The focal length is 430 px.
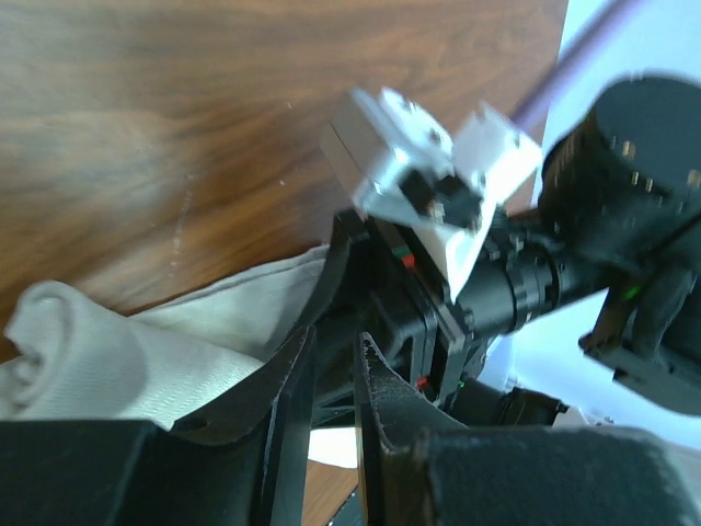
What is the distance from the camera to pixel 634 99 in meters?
0.153

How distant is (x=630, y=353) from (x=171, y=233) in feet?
0.690

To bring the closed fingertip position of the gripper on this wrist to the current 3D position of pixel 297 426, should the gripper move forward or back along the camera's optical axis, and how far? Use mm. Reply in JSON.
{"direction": "back", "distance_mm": 54}

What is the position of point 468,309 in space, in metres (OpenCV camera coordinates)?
(0.048, 0.019, 0.187)

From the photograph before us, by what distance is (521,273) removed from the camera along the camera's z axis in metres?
0.199

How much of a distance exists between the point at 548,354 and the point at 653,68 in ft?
1.661

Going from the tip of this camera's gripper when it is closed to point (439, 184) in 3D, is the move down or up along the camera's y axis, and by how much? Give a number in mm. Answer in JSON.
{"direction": "up", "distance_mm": 48}

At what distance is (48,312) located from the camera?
14.2 cm

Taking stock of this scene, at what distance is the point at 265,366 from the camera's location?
0.345 feet

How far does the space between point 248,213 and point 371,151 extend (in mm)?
99

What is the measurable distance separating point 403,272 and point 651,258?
10.8cm

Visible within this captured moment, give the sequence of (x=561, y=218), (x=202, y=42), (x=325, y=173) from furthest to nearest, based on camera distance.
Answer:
1. (x=325, y=173)
2. (x=561, y=218)
3. (x=202, y=42)

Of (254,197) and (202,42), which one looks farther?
(254,197)

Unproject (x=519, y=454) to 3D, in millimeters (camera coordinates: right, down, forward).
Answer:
(12, 14, 32)

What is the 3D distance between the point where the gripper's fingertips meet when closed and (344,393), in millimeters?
63

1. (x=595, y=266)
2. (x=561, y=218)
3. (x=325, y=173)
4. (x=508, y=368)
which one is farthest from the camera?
(x=508, y=368)

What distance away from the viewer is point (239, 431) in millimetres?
65

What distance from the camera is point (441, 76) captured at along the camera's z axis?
0.311 meters

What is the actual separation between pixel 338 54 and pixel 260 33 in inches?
2.09

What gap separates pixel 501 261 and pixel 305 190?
0.109m

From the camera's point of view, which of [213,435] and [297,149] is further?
[297,149]

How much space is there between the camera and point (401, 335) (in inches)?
6.26

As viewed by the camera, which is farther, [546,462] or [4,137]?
[4,137]

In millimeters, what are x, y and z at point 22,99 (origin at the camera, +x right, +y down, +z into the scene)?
(-99, -49, 125)

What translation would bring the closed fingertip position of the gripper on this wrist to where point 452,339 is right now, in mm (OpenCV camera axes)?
(44, 3, 14)

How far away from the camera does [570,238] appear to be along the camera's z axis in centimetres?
18.7

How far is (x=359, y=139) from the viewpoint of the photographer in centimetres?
13.1
